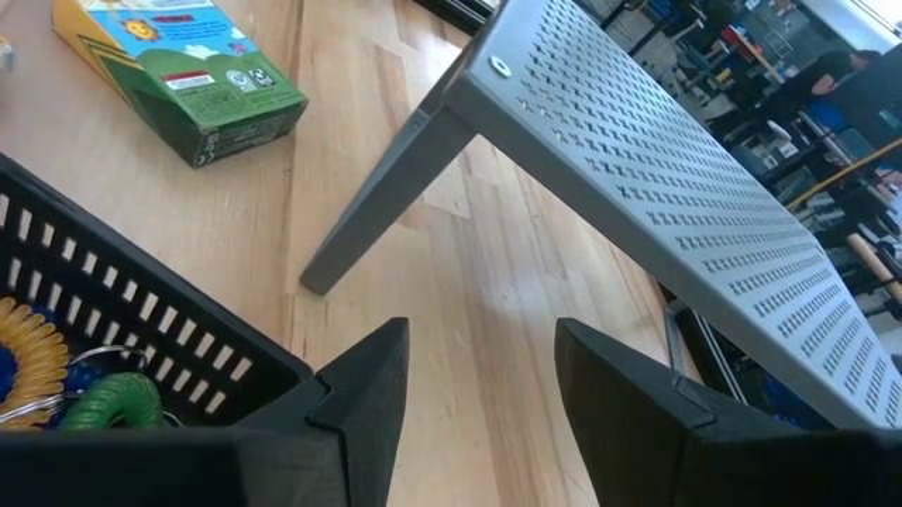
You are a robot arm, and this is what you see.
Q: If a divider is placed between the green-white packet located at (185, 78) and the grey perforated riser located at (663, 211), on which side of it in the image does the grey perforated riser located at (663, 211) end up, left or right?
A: Right
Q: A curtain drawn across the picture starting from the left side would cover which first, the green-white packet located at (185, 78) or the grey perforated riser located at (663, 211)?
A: The green-white packet
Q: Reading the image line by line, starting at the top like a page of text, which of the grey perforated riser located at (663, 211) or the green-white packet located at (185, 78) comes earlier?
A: The green-white packet
